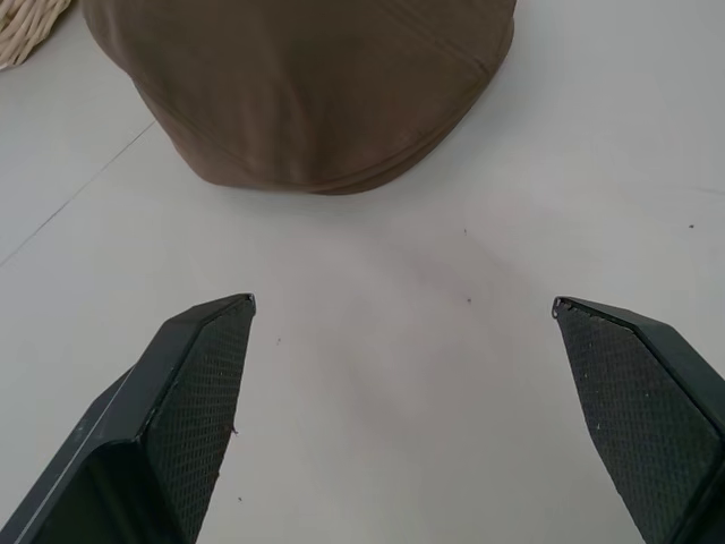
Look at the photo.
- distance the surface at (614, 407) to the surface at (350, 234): 134 mm
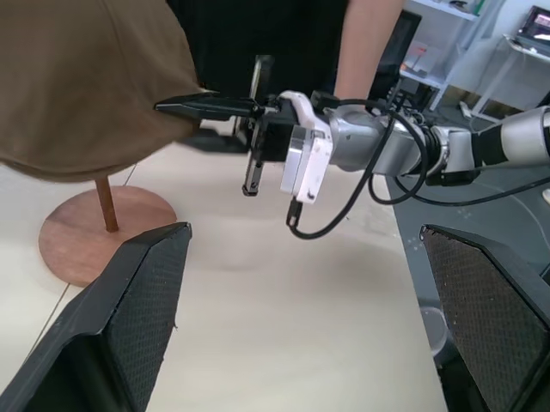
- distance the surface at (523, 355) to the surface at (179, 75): 239 mm
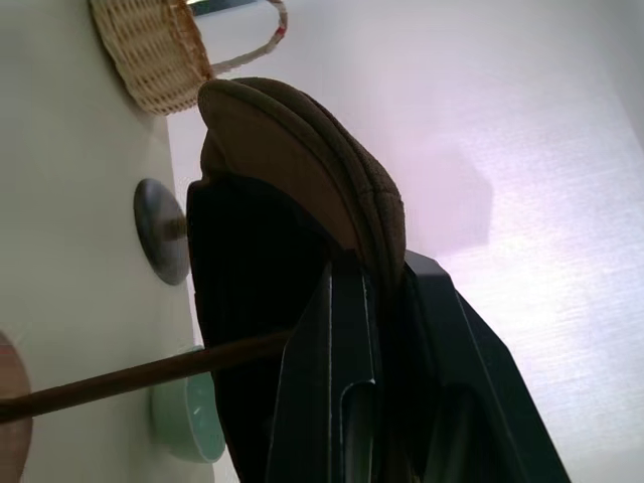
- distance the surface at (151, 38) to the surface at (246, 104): 520 mm
